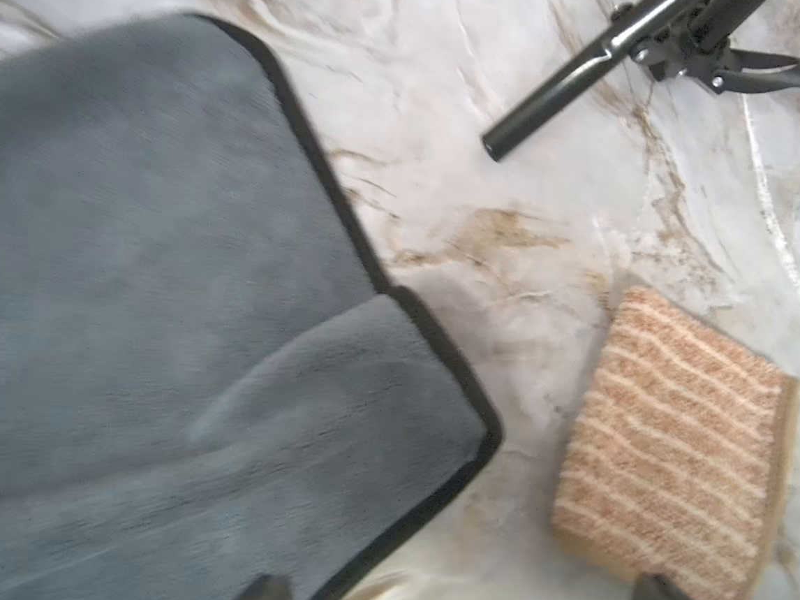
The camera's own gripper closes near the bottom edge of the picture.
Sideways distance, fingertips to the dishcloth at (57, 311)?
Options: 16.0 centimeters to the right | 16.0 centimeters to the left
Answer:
16.0 centimeters to the left
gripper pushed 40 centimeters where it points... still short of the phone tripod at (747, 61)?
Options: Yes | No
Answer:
No
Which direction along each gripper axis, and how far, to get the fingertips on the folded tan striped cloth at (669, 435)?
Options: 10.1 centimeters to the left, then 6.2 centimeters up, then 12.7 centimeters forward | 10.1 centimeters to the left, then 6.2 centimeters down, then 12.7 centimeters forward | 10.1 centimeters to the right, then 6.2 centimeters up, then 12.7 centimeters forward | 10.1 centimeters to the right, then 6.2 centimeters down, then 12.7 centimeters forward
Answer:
10.1 centimeters to the right, then 6.2 centimeters down, then 12.7 centimeters forward
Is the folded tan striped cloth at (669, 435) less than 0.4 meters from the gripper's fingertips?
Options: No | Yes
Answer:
Yes
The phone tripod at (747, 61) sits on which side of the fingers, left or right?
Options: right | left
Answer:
right
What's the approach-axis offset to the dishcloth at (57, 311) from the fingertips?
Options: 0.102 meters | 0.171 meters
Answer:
0.102 meters
